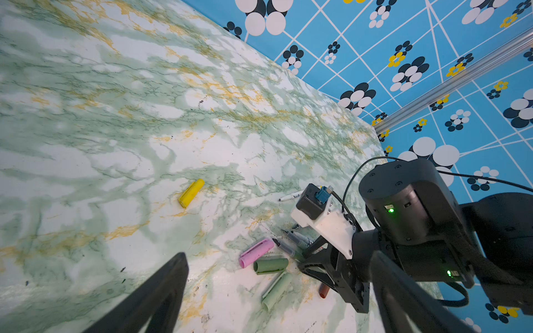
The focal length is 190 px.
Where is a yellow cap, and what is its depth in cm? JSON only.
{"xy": [191, 192], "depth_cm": 24.7}
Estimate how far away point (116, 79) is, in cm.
25.9
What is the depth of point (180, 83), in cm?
32.2
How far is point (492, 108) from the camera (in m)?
0.65
